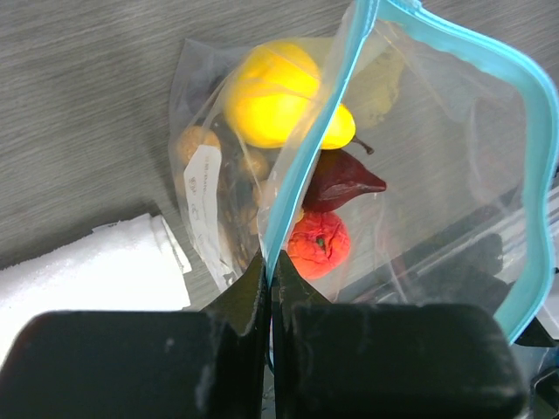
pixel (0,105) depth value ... 9.5 in
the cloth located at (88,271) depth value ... 9.6 in
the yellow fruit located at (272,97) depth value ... 8.4 in
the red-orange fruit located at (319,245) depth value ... 10.8 in
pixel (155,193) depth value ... 11.8 in
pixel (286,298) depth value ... 3.5 in
